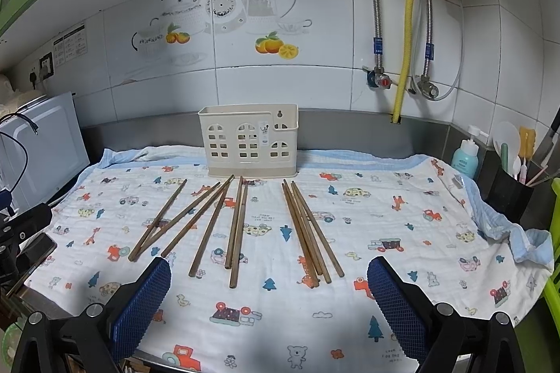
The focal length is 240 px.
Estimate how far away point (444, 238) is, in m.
0.33
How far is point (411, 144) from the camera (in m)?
0.57
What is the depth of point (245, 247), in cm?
34.5
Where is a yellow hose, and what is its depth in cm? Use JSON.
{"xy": [397, 107], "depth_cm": 52.6}
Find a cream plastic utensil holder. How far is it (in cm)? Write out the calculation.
Pixel: (252, 140)
Opposite edges: (204, 141), (296, 141)
Size in the image = 296 - 204 = 92 px
Physical size: about 18.8 cm
Distance from the camera = focal length * physical size / size in the image = 240 * 18.8 / 92 = 49.0 cm
